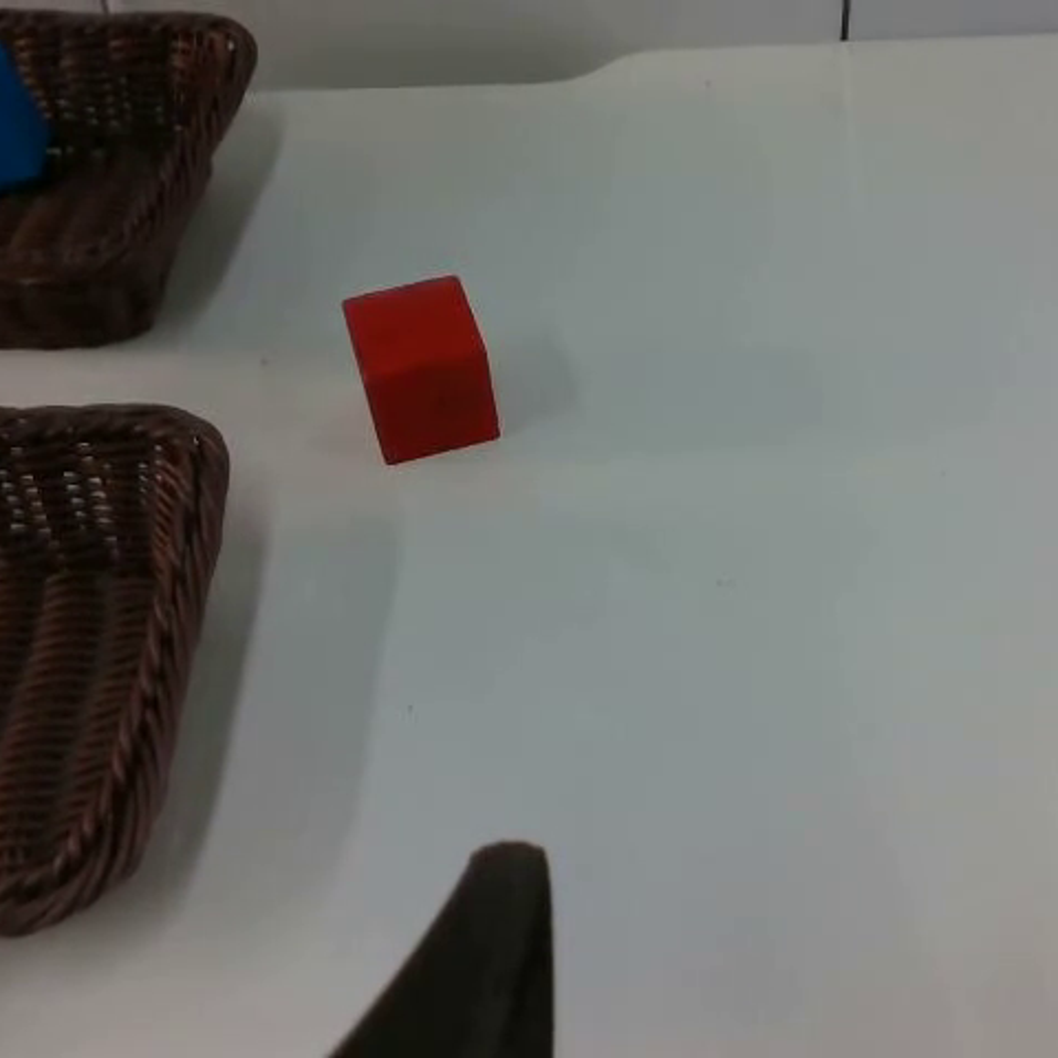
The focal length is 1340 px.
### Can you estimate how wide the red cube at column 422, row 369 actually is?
about 1.9 inches

